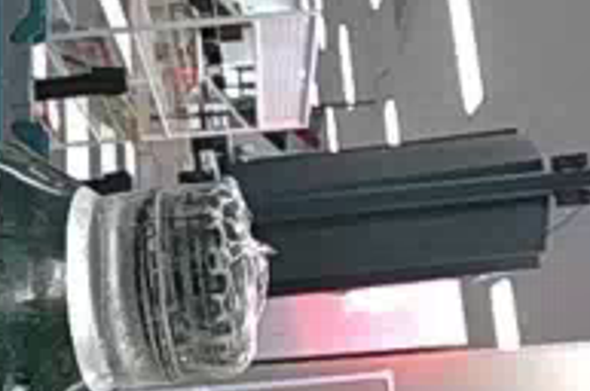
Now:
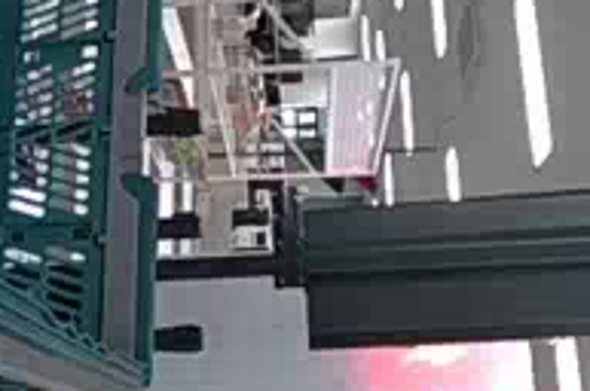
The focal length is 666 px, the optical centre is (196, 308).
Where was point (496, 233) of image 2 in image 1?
[415, 176]
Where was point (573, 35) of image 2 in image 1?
out of view
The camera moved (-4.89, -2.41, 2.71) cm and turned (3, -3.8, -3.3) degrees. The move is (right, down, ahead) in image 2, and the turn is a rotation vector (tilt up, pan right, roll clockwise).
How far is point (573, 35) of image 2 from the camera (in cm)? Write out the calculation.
In image 1: out of view, so can't triangulate
Estimated depth ≈ 363.2 cm
